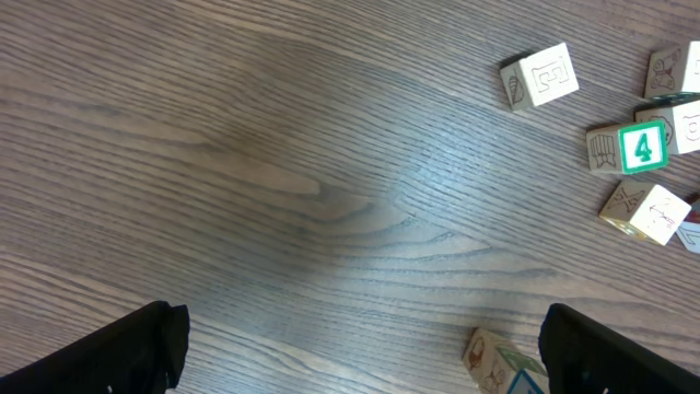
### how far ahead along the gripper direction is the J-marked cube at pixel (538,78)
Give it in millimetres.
156 millimetres more.

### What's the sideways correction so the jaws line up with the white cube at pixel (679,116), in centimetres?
Just about 21 centimetres right.

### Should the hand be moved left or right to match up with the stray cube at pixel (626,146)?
right

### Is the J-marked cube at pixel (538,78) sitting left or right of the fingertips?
Pretty sure it's right.

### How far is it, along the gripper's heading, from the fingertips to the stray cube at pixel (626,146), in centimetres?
Approx. 14 centimetres.

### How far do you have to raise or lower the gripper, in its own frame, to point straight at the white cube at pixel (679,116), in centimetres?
It's 2 centimetres up in the gripper's frame.

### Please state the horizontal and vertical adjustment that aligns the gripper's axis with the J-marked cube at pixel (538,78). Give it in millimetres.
You'd move 115 millimetres right and 43 millimetres up.

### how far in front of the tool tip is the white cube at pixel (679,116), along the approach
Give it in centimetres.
15 centimetres.

